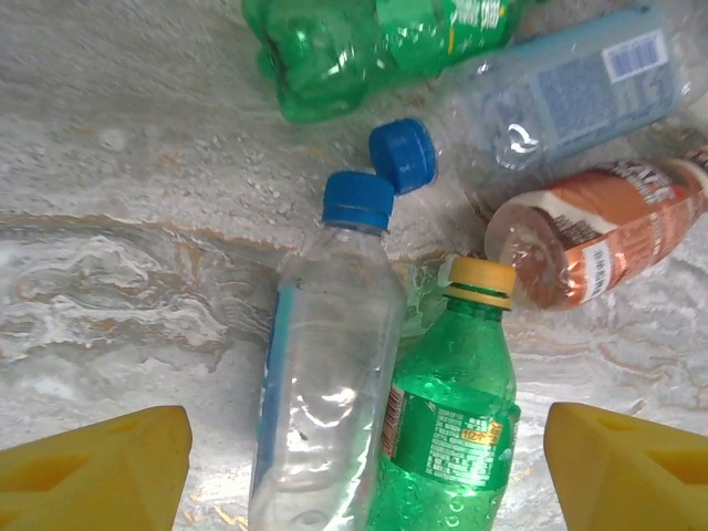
Operator: If the goal is to get the brown bottle at column 597, row 232 nearer the photo's vertical midline, should I tap its left or right side?
Options: left | right
Robot: right
Operator: Should a gripper that must stay clear of the brown bottle at column 597, row 232 avoid moving right from the green yellow-capped bottle at column 454, row 427, as seen by the camera?
Options: yes | no
Robot: yes
